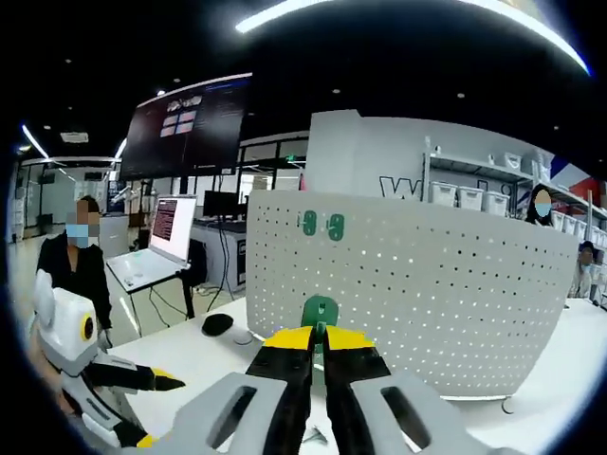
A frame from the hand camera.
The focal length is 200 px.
From the camera, the surface at (215, 249) is more distant than the green hook assembly near (320, 311) by 205.5 cm.
From the camera, the surface at (170, 125) is more distant than the surface at (461, 246) by 24.8 cm.
From the camera, the surface at (234, 235) is more distant than the surface at (426, 209) by 185.3 cm.
